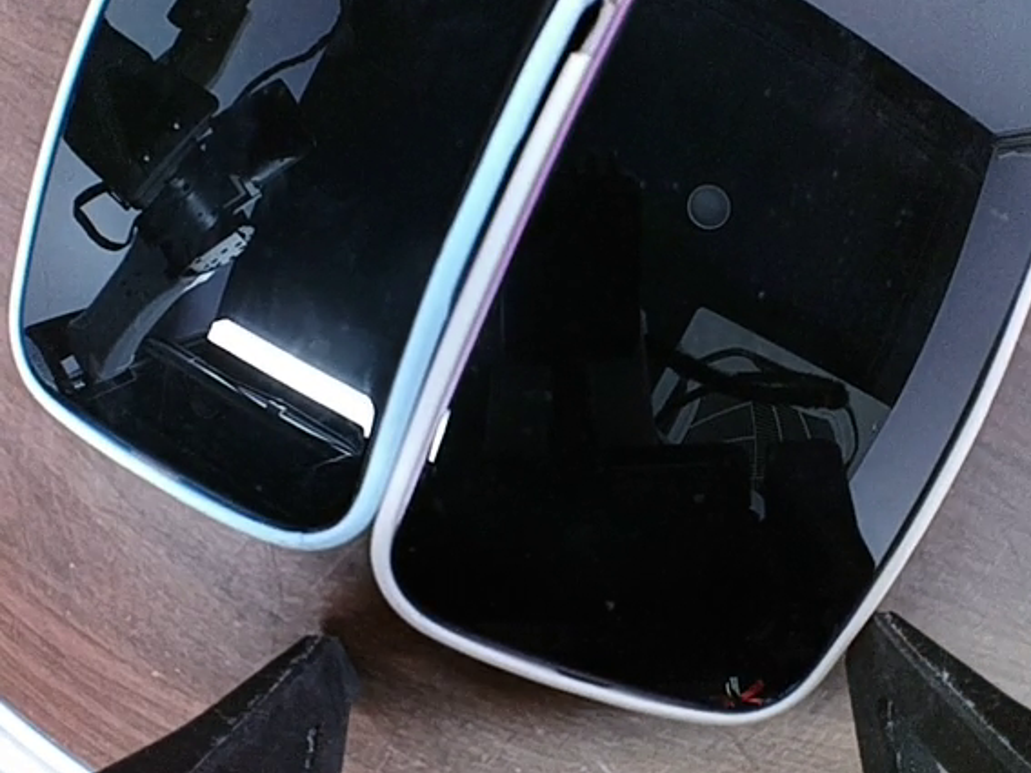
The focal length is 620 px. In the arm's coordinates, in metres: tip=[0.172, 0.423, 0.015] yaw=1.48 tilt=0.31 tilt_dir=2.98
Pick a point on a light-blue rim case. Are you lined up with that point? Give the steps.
Light-blue rim case: pixel (239, 211)
Where the gripper would land: (600, 663)
Offset right in the picture ≈ -0.048 m
Offset up in the picture ≈ 0.073 m
Picture right, in the arm's axes = (cos(yaw), sin(yaw)) = (cos(1.48), sin(1.48)) = (0.091, 0.996)
Picture up, in the arm's axes = (-sin(yaw), cos(yaw)) = (-0.996, 0.091)
Move = offset right * picture right + offset up * picture up = -0.048 * (0.091, 0.996) + 0.073 * (-0.996, 0.091) = (-0.077, -0.041) m
Goal = tip + move = (0.172, 0.423) + (-0.077, -0.041) = (0.095, 0.382) m
Length of the move = sqrt((-0.077)^2 + (-0.041)^2) = 0.087 m
Lined up (within 0.02 m)? 0.087 >= 0.02, so no
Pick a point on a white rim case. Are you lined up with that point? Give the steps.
White rim case: pixel (764, 304)
Where the gripper would land: (600, 663)
Offset right in the picture ≈ 0.024 m
Offset up in the picture ≈ 0.058 m
Picture right, in the arm's axes = (cos(yaw), sin(yaw)) = (cos(1.48), sin(1.48)) = (0.091, 0.996)
Picture up, in the arm's axes = (-sin(yaw), cos(yaw)) = (-0.996, 0.091)
Move = offset right * picture right + offset up * picture up = 0.024 * (0.091, 0.996) + 0.058 * (-0.996, 0.091) = (-0.056, 0.029) m
Goal = tip + move = (0.172, 0.423) + (-0.056, 0.029) = (0.116, 0.452) m
Length of the move = sqrt((-0.056)^2 + 0.029^2) = 0.063 m
Lined up (within 0.02 m)? 0.063 >= 0.02, so no
